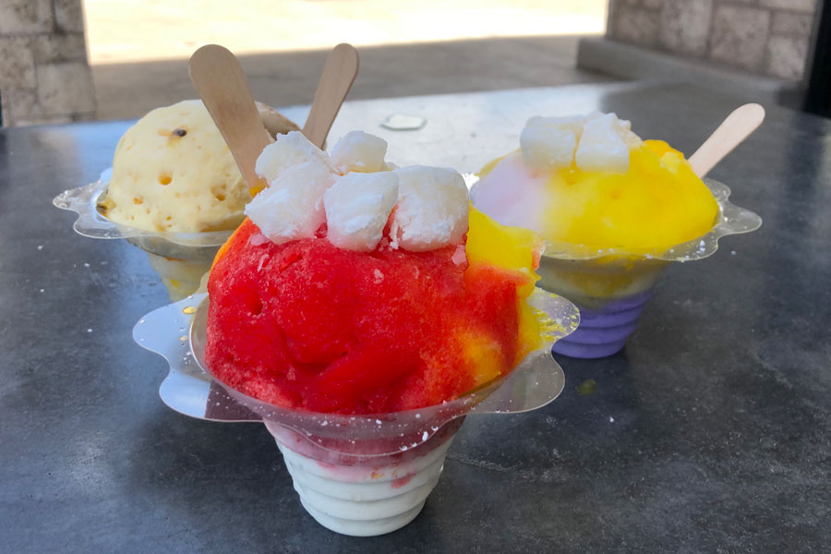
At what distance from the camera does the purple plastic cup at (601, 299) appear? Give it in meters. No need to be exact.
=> Roughly 0.51m.
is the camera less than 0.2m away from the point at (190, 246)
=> no
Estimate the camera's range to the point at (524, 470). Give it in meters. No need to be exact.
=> Looks like 0.45m.
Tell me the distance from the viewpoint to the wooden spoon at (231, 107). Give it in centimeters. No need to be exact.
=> It's about 45cm away.
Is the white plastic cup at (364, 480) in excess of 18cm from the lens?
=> yes
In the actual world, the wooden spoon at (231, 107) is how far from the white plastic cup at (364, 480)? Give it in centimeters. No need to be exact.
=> That's roughly 15cm.
